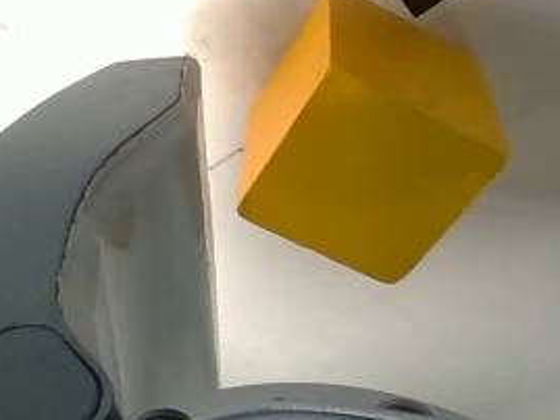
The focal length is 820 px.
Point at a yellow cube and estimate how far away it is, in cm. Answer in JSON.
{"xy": [373, 138], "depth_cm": 15.5}
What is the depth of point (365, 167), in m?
0.158
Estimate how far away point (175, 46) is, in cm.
19.5
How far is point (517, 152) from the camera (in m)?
0.199
